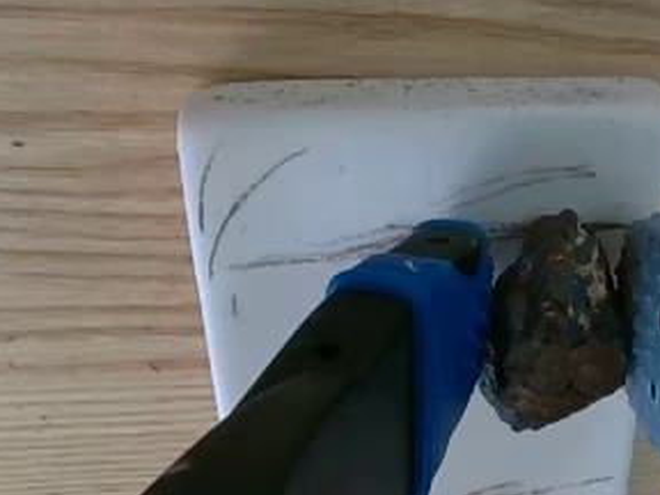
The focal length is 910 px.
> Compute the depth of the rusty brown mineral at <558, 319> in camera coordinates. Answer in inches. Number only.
4.8
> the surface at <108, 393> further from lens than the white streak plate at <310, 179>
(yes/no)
yes
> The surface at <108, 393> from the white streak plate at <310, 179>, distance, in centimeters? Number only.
5.6
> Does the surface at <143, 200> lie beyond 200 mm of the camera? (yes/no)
no
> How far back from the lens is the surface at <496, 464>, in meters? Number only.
0.135
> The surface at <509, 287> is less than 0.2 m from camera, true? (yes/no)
yes
